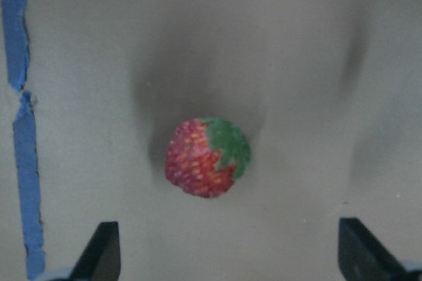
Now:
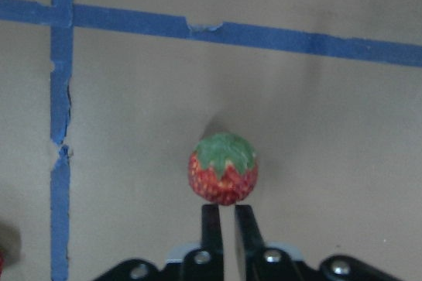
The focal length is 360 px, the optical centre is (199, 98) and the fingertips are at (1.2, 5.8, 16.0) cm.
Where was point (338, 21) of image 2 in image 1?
out of view
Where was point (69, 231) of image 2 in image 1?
[40, 192]
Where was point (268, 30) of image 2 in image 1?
out of view
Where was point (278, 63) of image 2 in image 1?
out of view
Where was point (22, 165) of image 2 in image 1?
out of view
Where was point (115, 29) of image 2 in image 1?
out of view
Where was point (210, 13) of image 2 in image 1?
out of view
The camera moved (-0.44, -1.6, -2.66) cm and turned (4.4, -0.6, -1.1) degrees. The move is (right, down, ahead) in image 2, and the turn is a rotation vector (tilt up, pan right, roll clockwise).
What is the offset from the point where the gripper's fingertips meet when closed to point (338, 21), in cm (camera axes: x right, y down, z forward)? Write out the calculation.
Match in image 1: out of view, so can't triangulate
Depth by eye: about 15.9 cm
Right of the camera = (x - centre x) * depth / focal length = (338 - 199) * 15.9 / 360 = 6.1 cm
Down from the camera = (y - centre y) * depth / focal length = (21 - 98) * 15.9 / 360 = -3.4 cm
Offset = (right, down, depth) - fingertips = (6.1, -3.4, 15.9) - (1.2, 5.8, 16.0) = (4.9, -9.2, -0.1) cm
Between the fingers? no
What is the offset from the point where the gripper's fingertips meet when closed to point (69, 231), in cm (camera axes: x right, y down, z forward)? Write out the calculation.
Match in image 1: (40, 192)
Lens distortion: small
Without the rotation = (40, 192) rotated by (-4.4, 0.6, 1.1) degrees = (39, 219)
Disparity in x = 39 - 69 = -30 px
Pixels from centre = 39 - 199 = -160 px
Depth = (focal length * move right - pixels from centre * move ahead) / disparity = (360 * (-0.44) - (-160) * (-2.66)) / (-30) = (-158.4 - 425.6) / (-30) = -584 / (-30) = 19.5 cm
Right of the camera = (x - centre x) * depth / focal length = (69 - 199) * 19.5 / 360 = -7.0 cm
Down from the camera = (y - centre y) * depth / focal length = (231 - 98) * 19.5 / 360 = 7.2 cm
Offset = (right, down, depth) - fingertips = (-7.0, 7.2, 19.5) - (1.2, 5.8, 16.0) = (-8.2, 1.4, 3.5) cm
Between the fingers? no
